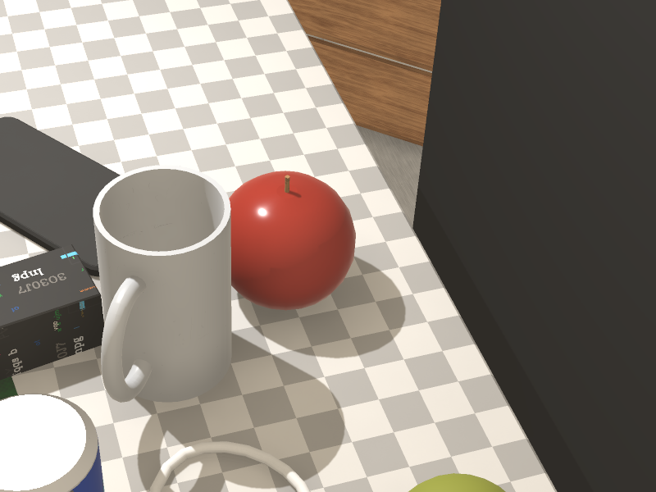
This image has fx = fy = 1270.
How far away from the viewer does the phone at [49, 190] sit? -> approximately 766 mm
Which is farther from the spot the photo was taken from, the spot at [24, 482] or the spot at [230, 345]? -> the spot at [230, 345]
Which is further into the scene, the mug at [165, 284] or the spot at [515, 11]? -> the spot at [515, 11]
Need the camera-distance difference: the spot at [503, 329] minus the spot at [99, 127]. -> approximately 309 mm
